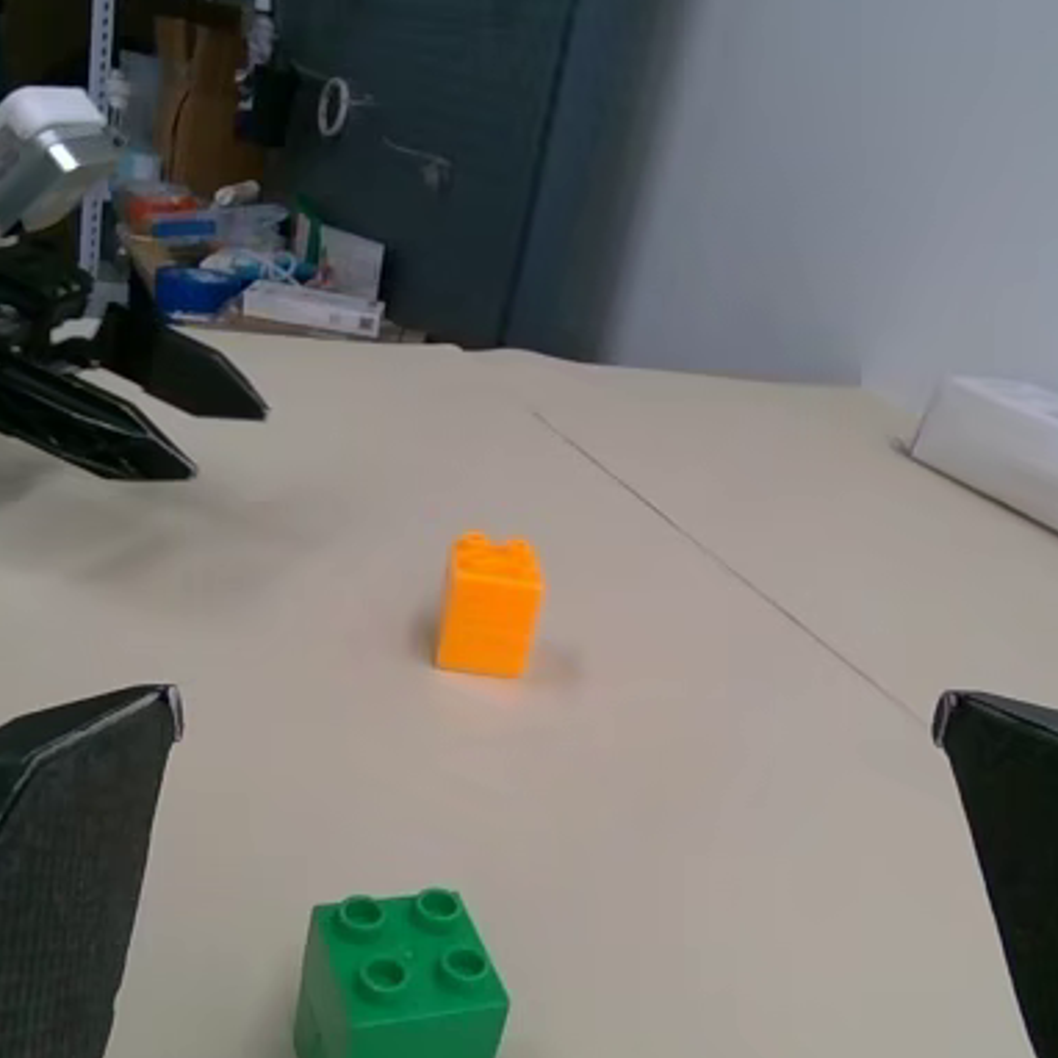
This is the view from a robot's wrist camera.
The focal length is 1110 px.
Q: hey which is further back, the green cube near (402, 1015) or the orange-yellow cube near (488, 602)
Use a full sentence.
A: Of the green cube near (402, 1015) and the orange-yellow cube near (488, 602), the one sitting further away is the orange-yellow cube.
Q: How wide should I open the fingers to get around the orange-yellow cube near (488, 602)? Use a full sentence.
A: To fit around the orange-yellow cube near (488, 602), the fingers should spread 3.3 cm.
